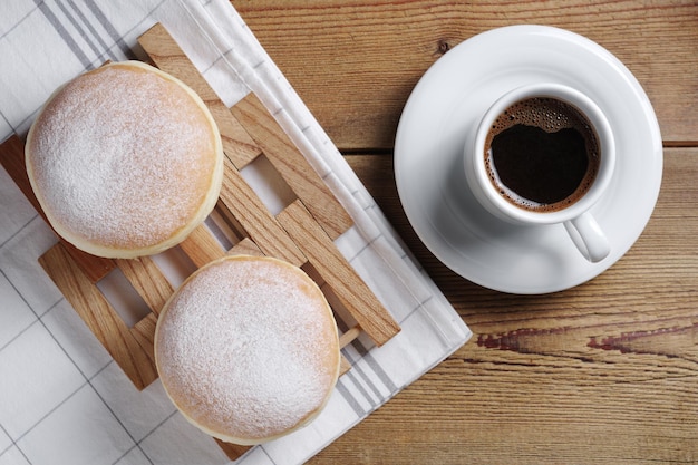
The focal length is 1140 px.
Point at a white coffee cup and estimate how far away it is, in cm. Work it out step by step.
Position in the image: (564, 214)
Edges: (497, 100), (607, 254)
Span in pixels = √((607 − 497)² + (254 − 100)²) = 189 px
Real span ≈ 8.4 cm
Depth = focal length × real span ÷ span in pixels = 1140 × 8.4 ÷ 189 = 50.7 cm
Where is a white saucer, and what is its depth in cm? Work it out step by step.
Position in the image: (446, 142)
Edges: (448, 267), (595, 44)
Span in pixels = √((595 − 448)² + (267 − 44)²) = 267 px
Real span ≈ 12.6 cm
Depth = focal length × real span ÷ span in pixels = 1140 × 12.6 ÷ 267 = 53.8 cm
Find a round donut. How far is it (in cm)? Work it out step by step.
Position in the image: (125, 160)
Edges: (27, 144), (221, 177)
Span in pixels = √((221 − 27)² + (177 − 144)²) = 197 px
Real span ≈ 8.7 cm
Depth = focal length × real span ÷ span in pixels = 1140 × 8.7 ÷ 197 = 50.3 cm
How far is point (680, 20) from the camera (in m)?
0.569
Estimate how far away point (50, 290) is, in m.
0.552
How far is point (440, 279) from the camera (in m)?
0.571
